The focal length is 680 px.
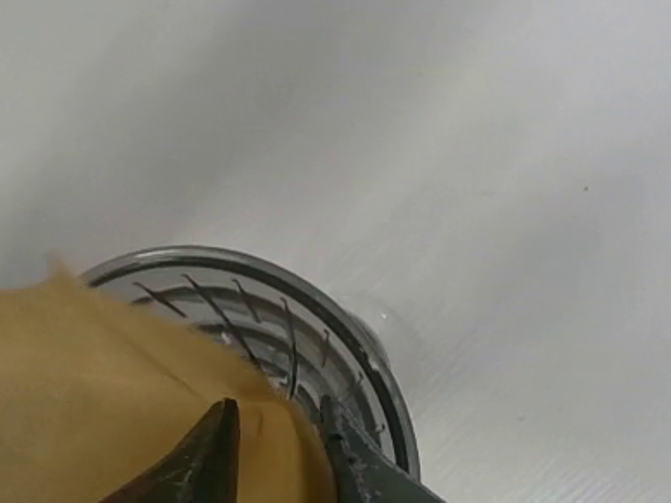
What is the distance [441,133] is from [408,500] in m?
0.283

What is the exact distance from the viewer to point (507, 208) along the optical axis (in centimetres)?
34.4

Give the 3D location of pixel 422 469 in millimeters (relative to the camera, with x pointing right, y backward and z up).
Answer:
(45, -339, -111)

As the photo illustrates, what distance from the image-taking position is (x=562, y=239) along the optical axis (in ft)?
1.111

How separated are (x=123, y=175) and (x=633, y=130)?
264mm

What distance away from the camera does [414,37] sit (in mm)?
358

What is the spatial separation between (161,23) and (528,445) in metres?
0.296

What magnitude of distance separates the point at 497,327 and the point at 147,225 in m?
0.194

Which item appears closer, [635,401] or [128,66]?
[635,401]

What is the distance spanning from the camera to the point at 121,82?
0.382m

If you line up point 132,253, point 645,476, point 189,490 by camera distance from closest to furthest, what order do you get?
point 189,490 < point 645,476 < point 132,253

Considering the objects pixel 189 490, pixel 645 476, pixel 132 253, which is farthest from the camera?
pixel 132 253

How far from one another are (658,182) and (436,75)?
11.8 centimetres

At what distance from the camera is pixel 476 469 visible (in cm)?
33.5

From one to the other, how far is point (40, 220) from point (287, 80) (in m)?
0.162

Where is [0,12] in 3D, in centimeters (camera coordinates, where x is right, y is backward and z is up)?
(-19.5, -39.7, 13.9)

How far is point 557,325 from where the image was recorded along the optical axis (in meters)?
0.335

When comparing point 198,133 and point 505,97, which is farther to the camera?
point 198,133

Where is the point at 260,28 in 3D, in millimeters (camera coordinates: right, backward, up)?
(-40, -371, 118)

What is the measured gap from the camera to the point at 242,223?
0.364 meters

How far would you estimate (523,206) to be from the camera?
34.3cm

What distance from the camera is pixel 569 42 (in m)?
0.346
